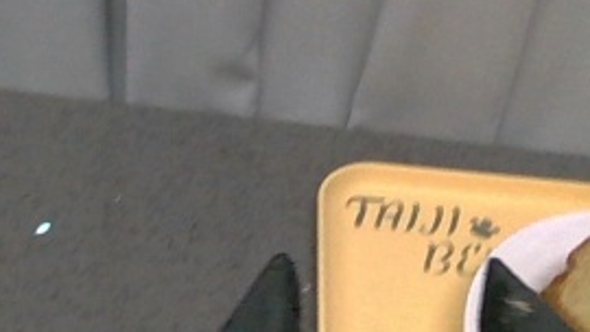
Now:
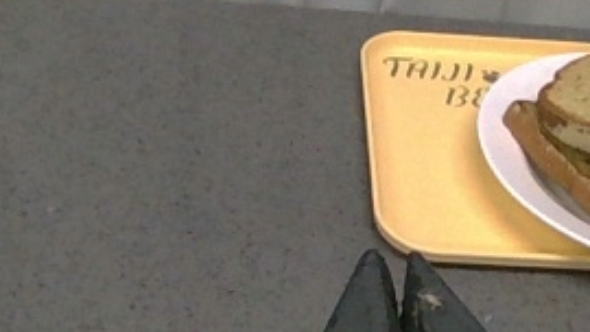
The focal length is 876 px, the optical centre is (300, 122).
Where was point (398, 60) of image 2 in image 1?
[366, 201]
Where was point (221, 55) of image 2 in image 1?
[143, 186]
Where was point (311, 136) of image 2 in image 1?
hidden
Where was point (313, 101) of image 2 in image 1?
[254, 260]
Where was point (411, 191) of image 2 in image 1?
out of view
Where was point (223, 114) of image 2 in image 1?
[134, 279]
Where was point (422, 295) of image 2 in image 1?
on the gripper
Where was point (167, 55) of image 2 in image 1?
[73, 185]
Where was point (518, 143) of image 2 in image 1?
out of view
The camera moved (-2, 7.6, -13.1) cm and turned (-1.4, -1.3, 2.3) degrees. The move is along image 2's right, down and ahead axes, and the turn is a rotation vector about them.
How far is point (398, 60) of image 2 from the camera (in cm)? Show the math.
Same point in image 1: (366, 201)
Lens distortion: small
With the camera's turn undone = (366, 201) rotated by (1.4, 1.3, -2.3) degrees = (389, 176)
Disparity in y = 176 − 60 = 116 px
Pixels from centre = 176 − 122 = 54 px
Depth = (focal length × move down − pixels from centre × move ahead) ÷ disparity = (876 × 7.6 − 54 × (-13.1)) ÷ 116 = (6657.6 − (-707.4)) ÷ 116 = 7365 ÷ 116 = 63.5 cm
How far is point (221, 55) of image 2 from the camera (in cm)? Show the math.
Same point in image 1: (143, 186)
Lens distortion: small
With the camera's turn undone = (143, 186) rotated by (1.4, 1.3, -2.3) degrees = (166, 170)
Disparity in y = 170 − 55 = 115 px
Pixels from centre = 170 − 122 = 48 px
Depth = (focal length × move down − pixels from centre × move ahead) ÷ disparity = (876 × 7.6 − 48 × (-13.1)) ÷ 115 = (6657.6 − (-628.8)) ÷ 115 = 7286.4 ÷ 115 = 63.4 cm
